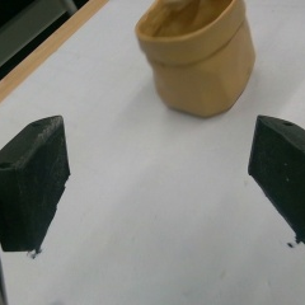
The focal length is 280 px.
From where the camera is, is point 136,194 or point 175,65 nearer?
point 175,65

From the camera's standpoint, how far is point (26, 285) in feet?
0.615

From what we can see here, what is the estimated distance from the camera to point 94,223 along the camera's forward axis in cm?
19.9

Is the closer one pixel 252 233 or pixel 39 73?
pixel 252 233

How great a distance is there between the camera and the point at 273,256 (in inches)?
5.98

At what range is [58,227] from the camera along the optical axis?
0.679 feet

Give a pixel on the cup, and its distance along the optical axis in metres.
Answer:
(201, 58), 0.176 metres

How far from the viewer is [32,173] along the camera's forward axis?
3.08 inches

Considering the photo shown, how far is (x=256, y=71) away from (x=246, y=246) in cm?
14.9

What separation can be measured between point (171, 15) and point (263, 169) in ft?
0.516

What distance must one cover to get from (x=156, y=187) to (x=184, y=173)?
2.3 cm

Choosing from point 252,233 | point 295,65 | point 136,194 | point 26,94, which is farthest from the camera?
point 26,94

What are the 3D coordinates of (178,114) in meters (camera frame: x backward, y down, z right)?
(-0.236, -0.032, 0.022)

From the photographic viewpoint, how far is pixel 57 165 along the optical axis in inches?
3.84

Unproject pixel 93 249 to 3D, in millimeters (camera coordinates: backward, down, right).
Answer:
(-188, 67, -41)

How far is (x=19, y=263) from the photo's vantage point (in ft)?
0.655

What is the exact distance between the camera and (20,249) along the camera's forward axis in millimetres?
77

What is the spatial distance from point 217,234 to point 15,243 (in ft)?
0.403
